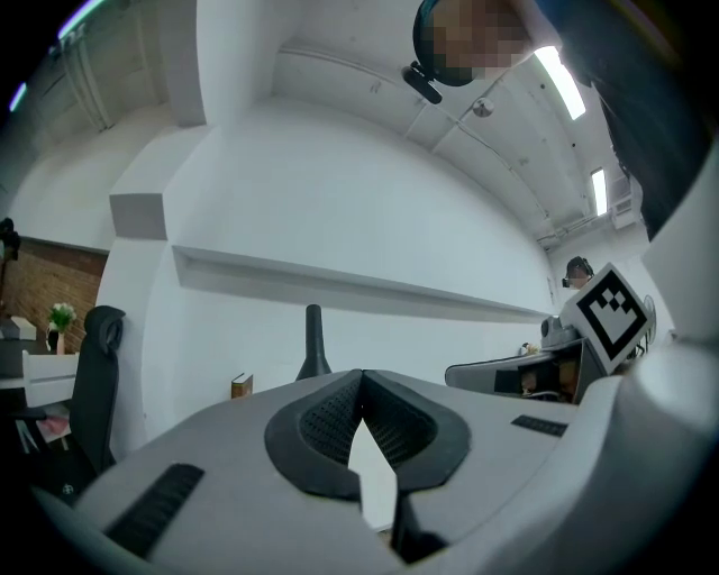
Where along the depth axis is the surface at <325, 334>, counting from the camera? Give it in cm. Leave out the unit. 83.1
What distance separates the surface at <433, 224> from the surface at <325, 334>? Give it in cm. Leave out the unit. 104.1
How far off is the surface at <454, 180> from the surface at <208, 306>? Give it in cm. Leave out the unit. 231.3
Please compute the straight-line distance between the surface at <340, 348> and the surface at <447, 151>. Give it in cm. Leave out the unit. 221.5
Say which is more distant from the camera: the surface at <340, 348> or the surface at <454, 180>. surface at <454, 180>
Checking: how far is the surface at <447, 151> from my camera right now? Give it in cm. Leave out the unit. 146.5
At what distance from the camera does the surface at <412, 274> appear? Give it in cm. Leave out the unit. 93.7
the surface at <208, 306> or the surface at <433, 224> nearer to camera surface at <208, 306>
